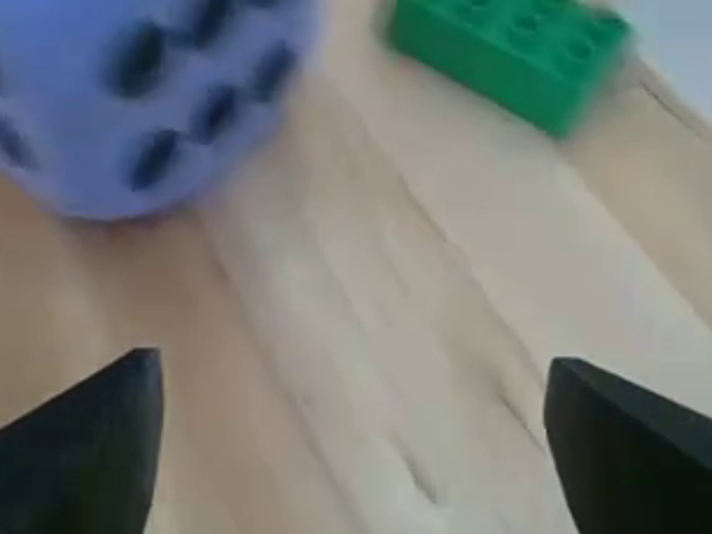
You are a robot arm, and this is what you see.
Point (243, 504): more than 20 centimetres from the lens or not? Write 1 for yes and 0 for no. 0
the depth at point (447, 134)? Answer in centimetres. 21.3 centimetres.
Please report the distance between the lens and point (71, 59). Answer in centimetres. 13.2 centimetres.
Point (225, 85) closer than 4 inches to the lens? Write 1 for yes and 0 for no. 0
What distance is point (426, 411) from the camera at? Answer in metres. 0.169 metres.
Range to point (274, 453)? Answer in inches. 6.3 inches.
